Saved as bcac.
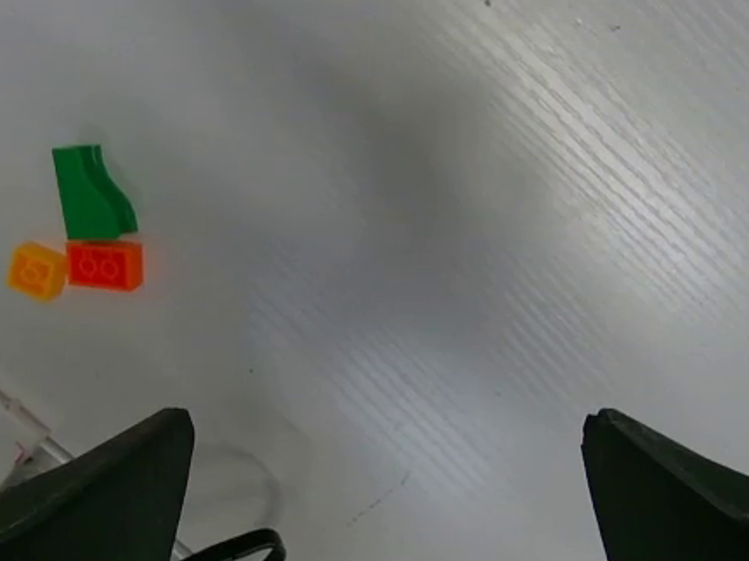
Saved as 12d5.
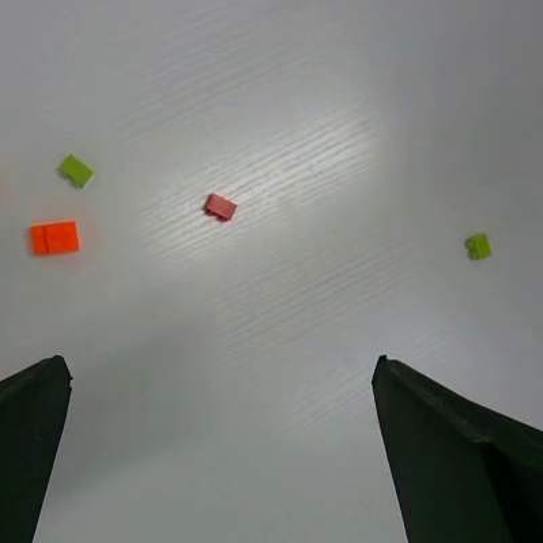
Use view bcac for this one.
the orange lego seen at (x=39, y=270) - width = 2.1 centimetres
